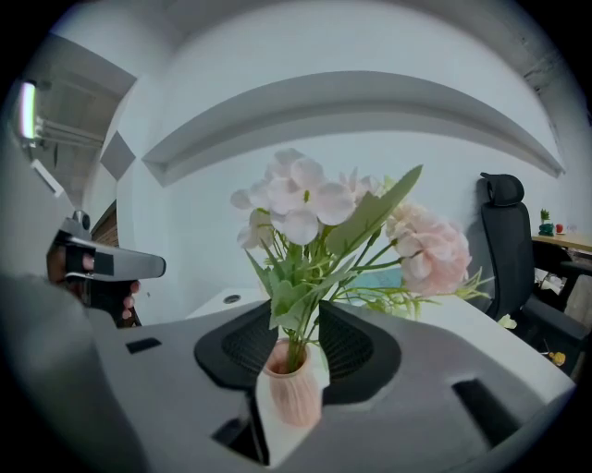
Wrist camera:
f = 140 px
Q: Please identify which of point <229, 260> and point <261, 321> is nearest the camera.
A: point <261, 321>
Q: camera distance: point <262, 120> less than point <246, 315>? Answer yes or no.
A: no
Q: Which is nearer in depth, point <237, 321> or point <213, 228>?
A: point <237, 321>
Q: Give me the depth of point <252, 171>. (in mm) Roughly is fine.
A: 540
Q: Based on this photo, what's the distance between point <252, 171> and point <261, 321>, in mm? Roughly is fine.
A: 579
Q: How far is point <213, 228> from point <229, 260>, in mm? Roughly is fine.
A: 169
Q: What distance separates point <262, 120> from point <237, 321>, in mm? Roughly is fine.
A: 724
